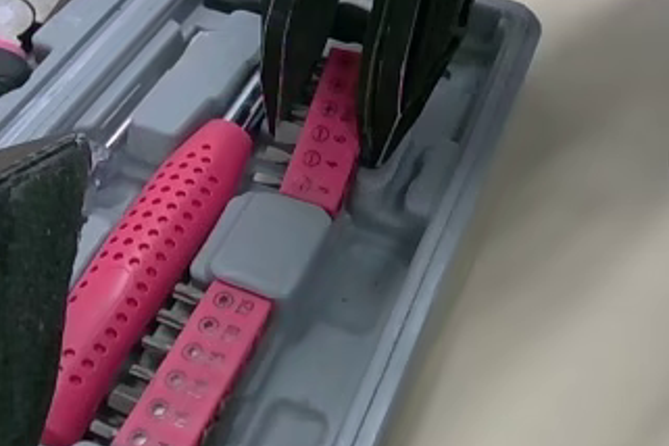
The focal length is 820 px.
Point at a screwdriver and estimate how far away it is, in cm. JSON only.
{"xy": [159, 236], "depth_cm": 20.7}
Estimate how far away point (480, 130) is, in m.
0.247
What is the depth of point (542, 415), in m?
0.199
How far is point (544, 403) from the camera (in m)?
0.201
